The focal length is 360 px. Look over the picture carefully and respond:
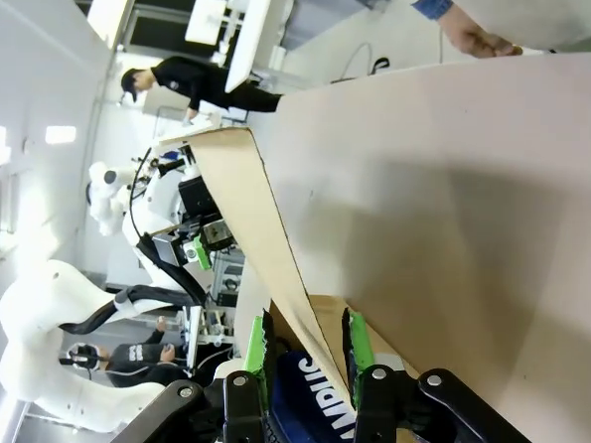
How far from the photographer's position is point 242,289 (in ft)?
2.834

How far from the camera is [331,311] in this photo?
39.9cm

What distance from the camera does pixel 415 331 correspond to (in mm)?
290

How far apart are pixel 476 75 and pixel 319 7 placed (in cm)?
359.7

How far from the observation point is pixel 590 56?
15.5cm

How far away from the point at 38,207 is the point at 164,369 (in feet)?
8.405

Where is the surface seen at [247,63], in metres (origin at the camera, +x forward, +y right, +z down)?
(1.341, -0.191, -0.631)

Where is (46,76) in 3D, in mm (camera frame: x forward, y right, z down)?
(2760, -2461, -1439)

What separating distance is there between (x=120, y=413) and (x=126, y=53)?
588.6 centimetres

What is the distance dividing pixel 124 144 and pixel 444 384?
6022 millimetres

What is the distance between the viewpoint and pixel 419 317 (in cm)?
28.8

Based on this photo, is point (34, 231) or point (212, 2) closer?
point (34, 231)

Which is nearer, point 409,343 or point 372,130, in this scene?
point 409,343

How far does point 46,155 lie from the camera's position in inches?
128.89

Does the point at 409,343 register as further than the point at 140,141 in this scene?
No

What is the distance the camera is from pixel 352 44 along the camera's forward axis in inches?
97.31

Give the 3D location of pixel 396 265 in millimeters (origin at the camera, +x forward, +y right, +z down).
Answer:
(331, 96, 42)

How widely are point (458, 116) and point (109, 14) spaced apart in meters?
6.141

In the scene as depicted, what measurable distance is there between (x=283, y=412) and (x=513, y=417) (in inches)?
7.49

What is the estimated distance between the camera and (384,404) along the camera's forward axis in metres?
0.088

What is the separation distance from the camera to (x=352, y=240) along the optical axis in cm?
41.9

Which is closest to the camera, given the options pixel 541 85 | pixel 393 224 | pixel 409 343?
pixel 541 85

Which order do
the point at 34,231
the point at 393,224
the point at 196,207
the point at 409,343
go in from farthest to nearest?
the point at 34,231 → the point at 196,207 → the point at 393,224 → the point at 409,343
